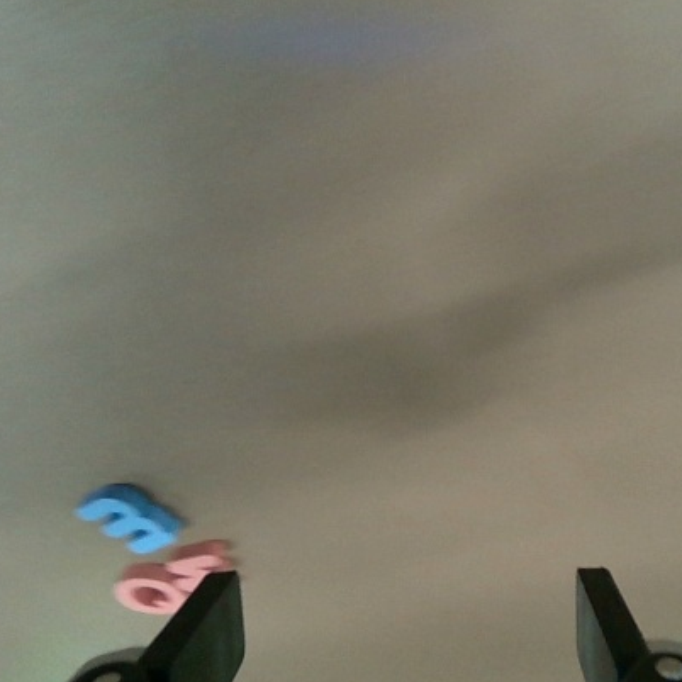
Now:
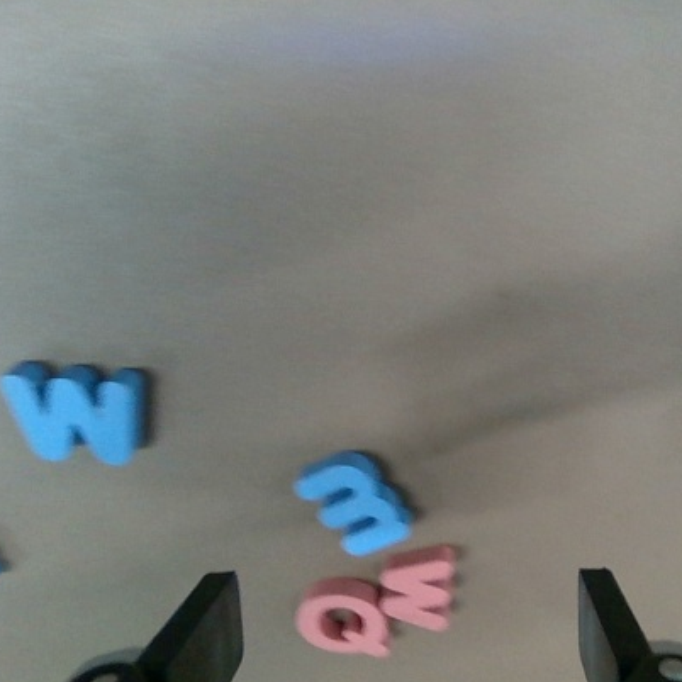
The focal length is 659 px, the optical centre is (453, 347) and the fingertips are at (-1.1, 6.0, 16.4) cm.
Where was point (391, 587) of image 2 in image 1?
[176, 572]
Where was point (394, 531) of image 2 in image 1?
[164, 538]
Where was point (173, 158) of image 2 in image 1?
out of view
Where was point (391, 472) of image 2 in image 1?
[156, 497]
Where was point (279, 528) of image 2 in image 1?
[80, 537]
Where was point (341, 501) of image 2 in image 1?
[115, 520]
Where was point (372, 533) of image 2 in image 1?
[148, 539]
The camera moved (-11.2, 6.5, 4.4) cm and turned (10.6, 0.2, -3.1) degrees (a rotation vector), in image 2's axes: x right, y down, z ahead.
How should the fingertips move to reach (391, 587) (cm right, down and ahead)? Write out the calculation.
Match in image 1: (176, 572)
Lens distortion: small
With the camera's turn undone = (176, 572) rotated by (-10.6, -0.2, 3.1) degrees = (133, 702)
Disparity in x = 133 - 391 = -258 px
Pixels from centre = 133 - 453 = -320 px
Depth = (focal length · move right - pixels from centre · move ahead) / disparity = (659 · (-11.2) - (-320) · 4.4) / (-258) = (-7380.8 - (-1408)) / (-258) = -5972.8 / (-258) = 23.2 cm
Right of the camera = (x - centre x) · depth / focal length = (391 - 453) · 23.2 / 659 = -2.2 cm
Down from the camera = (y - centre y) · depth / focal length = (587 - 347) · 23.2 / 659 = 8.4 cm
Offset = (right, down, depth) - fingertips = (-2.2, 8.4, 23.2) - (-1.1, 6.0, 16.4) = (-1.1, 2.4, 6.8) cm
Would the fingertips close on that exact spot? no
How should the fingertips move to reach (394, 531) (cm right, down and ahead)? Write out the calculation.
Match in image 1: (164, 538)
Lens distortion: small
With the camera's turn undone = (164, 538) rotated by (-10.6, -0.2, 3.1) degrees = (126, 662)
Disparity in x = 126 - 394 = -268 px
Pixels from centre = 126 - 453 = -327 px
Depth = (focal length · move right - pixels from centre · move ahead) / disparity = (659 · (-11.2) - (-327) · 4.4) / (-268) = (-7380.8 - (-1438.8)) / (-268) = -5942 / (-268) = 22.2 cm
Right of the camera = (x - centre x) · depth / focal length = (394 - 453) · 22.2 / 659 = -2.0 cm
Down from the camera = (y - centre y) · depth / focal length = (531 - 347) · 22.2 / 659 = 6.2 cm
Offset = (right, down, depth) - fingertips = (-2.0, 6.2, 22.2) - (-1.1, 6.0, 16.4) = (-0.9, 0.2, 5.8) cm
Would the fingertips close on that exact spot? no
